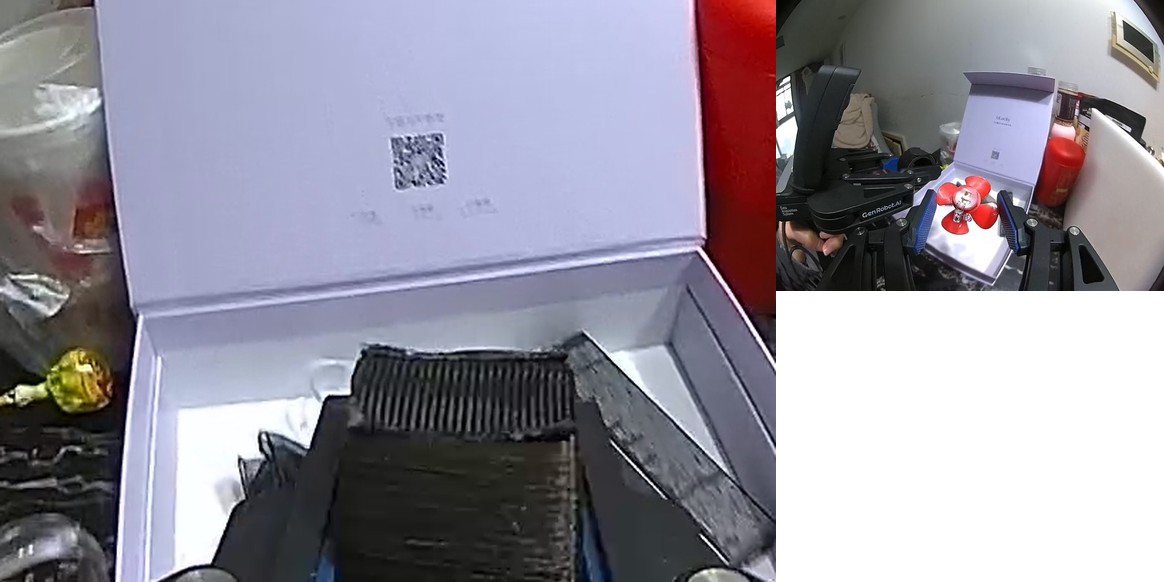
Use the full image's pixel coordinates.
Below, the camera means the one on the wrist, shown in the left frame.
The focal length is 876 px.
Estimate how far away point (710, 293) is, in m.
0.33
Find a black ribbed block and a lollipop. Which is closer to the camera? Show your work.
Black ribbed block: at (457, 516), depth ≈ 8.6 cm
Lollipop: at (59, 380), depth ≈ 33.3 cm
Depths: 8.6 < 33.3
Answer: black ribbed block
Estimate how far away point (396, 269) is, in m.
0.32
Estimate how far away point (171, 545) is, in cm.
28.6
